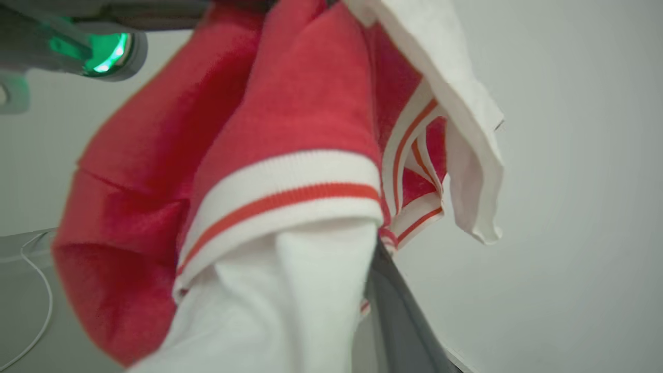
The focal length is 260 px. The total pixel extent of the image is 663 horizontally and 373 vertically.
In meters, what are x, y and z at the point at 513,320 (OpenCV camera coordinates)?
(0.411, 0.254, 0.544)

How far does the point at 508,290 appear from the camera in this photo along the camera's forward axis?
1.774ft

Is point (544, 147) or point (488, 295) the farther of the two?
point (488, 295)

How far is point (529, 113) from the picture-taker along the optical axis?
46.8 centimetres

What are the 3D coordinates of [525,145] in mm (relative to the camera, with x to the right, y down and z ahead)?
(386, -120, 480)

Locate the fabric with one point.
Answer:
(290, 207)

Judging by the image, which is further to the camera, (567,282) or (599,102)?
(567,282)

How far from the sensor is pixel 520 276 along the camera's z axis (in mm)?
522

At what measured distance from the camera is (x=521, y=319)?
532 mm

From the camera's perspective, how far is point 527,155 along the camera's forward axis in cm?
48.1

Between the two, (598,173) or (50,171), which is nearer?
(598,173)

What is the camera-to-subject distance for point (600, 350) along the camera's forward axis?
0.439 meters

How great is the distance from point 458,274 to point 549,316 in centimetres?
20.3

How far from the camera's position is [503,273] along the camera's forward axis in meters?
0.544

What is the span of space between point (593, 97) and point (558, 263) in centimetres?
30.5

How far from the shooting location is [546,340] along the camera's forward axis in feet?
1.649

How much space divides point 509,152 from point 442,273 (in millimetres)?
281

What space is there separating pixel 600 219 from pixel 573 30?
33.1 centimetres
